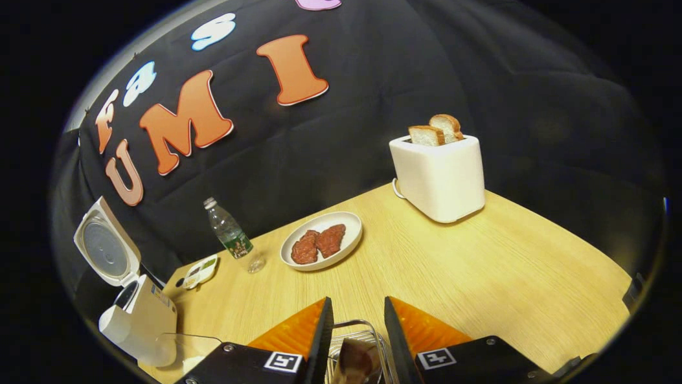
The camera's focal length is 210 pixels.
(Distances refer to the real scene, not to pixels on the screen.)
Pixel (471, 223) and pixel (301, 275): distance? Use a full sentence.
The actual distance between pixel (471, 223) and pixel (301, 275) is close to 34.1cm.

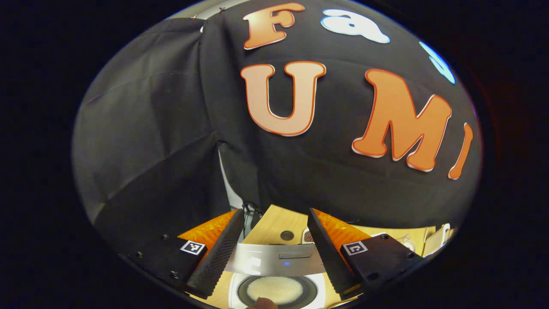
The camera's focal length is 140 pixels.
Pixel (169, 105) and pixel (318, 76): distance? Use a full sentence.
The actual distance between pixel (169, 105) and pixel (318, 76) is close to 57.4cm.

